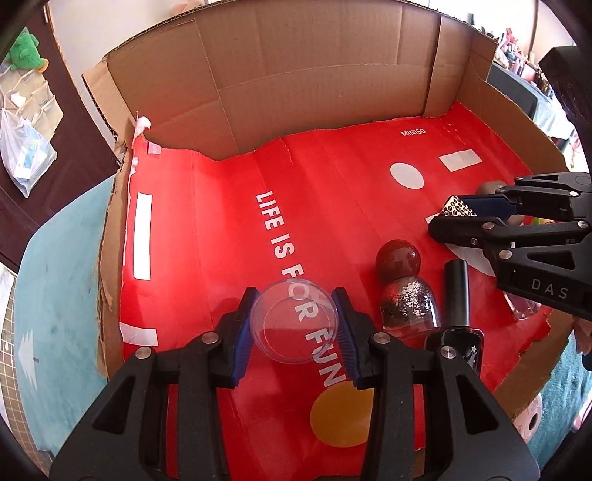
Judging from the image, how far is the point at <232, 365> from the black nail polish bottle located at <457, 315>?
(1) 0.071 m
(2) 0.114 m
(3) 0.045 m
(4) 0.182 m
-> 2
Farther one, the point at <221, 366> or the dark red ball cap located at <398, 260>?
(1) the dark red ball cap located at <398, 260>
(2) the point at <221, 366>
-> 1
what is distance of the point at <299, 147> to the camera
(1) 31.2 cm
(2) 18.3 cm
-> 2
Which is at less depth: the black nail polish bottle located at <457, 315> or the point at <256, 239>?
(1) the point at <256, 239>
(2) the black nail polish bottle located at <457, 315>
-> 2
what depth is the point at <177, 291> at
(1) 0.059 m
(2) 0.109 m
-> 2
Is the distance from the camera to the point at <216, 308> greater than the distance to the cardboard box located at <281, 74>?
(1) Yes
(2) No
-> 2
